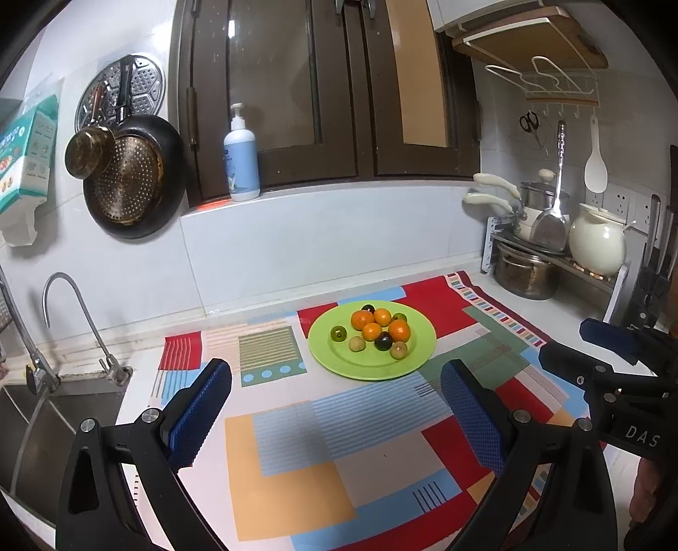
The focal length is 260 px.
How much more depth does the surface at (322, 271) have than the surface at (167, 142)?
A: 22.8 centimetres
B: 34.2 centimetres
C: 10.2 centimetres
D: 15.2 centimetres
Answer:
A: 22.8 centimetres
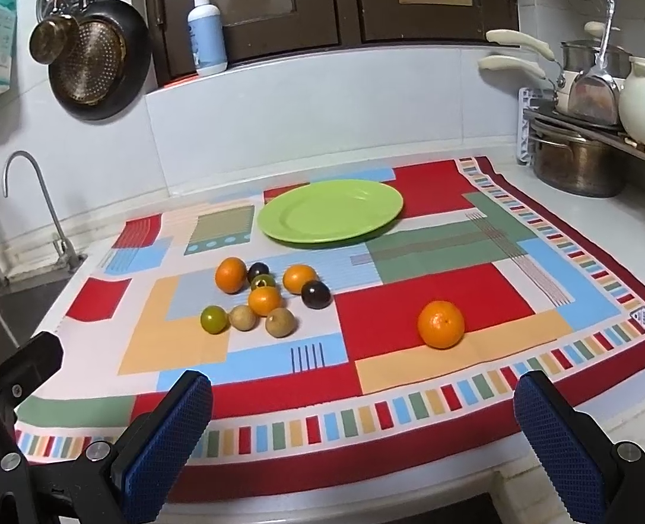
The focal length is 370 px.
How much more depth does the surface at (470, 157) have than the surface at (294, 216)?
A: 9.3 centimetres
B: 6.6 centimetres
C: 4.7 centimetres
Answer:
A: 9.3 centimetres
